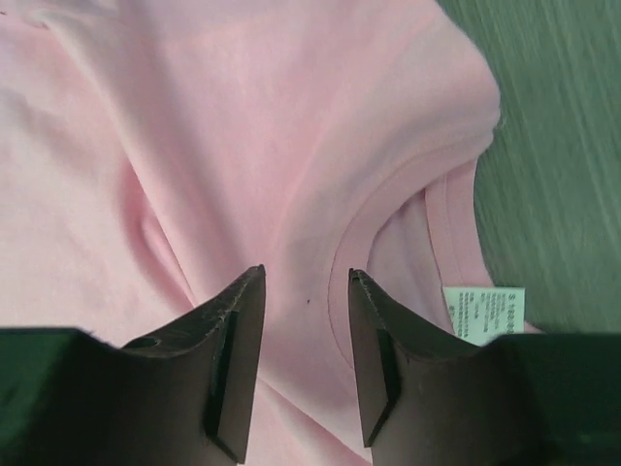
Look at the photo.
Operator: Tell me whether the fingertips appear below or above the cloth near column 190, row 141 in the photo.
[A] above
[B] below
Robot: B
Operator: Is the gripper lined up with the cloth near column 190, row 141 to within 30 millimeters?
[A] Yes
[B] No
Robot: B
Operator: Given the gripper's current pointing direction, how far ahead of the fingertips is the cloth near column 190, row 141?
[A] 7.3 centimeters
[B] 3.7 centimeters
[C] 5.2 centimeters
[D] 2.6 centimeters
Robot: A
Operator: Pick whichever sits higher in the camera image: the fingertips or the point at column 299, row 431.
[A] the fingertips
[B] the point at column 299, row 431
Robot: A
